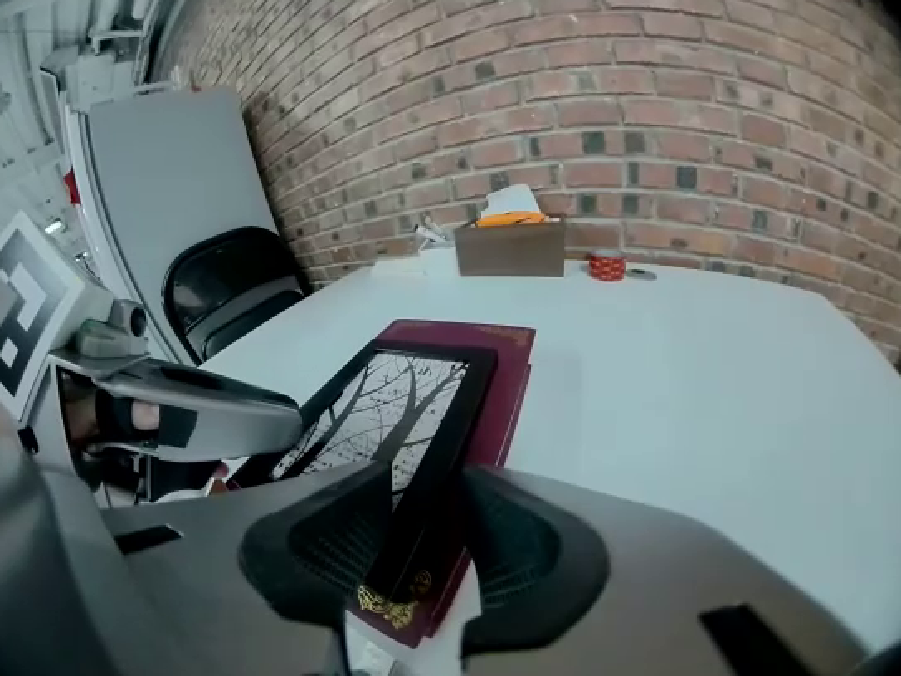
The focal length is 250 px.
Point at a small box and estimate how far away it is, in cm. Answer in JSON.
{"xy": [533, 248], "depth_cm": 39.9}
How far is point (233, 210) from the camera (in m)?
0.62
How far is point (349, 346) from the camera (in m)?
0.36
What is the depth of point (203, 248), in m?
0.53
